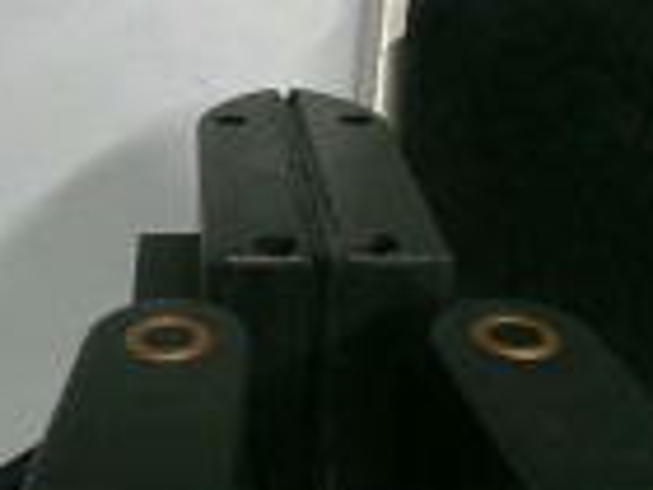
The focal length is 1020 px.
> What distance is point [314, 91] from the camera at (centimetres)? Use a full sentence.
Measured from the camera, point [314, 91] is 11.8 centimetres away.
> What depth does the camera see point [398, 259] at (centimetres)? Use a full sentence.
The distance between the lens and point [398, 259] is 8.1 centimetres.
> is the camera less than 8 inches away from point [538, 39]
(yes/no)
Yes
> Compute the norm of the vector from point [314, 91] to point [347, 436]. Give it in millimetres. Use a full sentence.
The estimated distance from point [347, 436] to point [314, 91] is 48 millimetres.
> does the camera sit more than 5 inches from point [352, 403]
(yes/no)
No
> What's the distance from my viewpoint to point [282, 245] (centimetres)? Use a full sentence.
From the viewpoint of this photo, point [282, 245] is 8.3 centimetres away.
